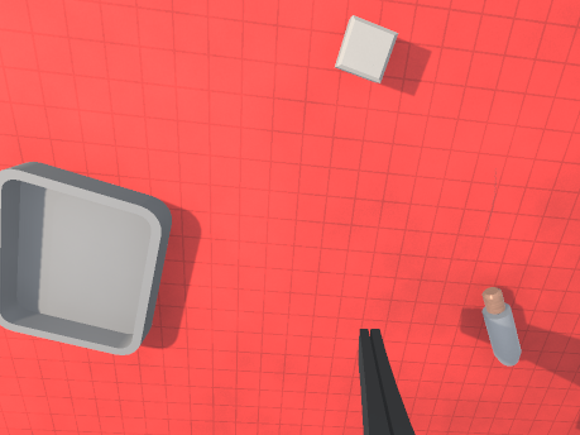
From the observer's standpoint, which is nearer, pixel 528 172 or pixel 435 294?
pixel 528 172

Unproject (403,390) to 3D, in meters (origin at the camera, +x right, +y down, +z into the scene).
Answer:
(0.075, 0.114, 0.245)

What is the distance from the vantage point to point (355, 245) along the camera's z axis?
0.698ft

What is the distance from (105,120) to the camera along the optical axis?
0.199m

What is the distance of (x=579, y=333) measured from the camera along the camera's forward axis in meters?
0.224

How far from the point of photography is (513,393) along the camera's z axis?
0.243 meters

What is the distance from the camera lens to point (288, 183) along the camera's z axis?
203mm

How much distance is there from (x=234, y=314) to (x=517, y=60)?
0.196m

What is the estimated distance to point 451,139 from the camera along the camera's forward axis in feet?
0.627

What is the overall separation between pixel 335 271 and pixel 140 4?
0.502 feet

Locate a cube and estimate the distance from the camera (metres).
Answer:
(365, 49), 0.163 metres

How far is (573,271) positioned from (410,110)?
0.136 m

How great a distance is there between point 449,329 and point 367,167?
114 millimetres

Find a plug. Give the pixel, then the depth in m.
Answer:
[501, 326], 0.208 m

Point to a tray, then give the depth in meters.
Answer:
[75,257], 0.220 meters

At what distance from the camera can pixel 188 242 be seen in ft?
0.713

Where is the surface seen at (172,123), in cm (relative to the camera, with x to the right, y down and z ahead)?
(-5.4, -4.4, 19.7)

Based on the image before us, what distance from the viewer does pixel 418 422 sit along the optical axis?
0.835ft
